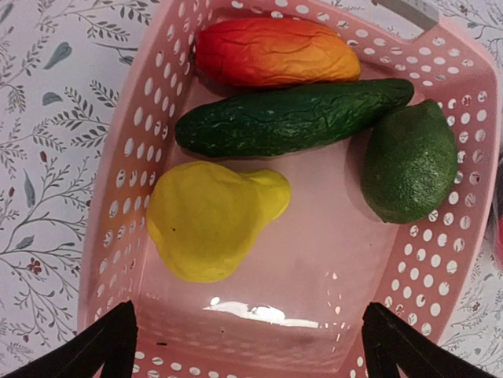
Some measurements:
the depth move for the pink basket @ (x=284, y=318) to reach the yellow fruit @ (x=208, y=212), relative to the camera, is closer
The answer for where the yellow fruit @ (x=208, y=212) is vertically in the image relative to the pink basket @ (x=284, y=318) is up.
Measured against the pink basket @ (x=284, y=318), the yellow fruit @ (x=208, y=212) falls to the left in the image.
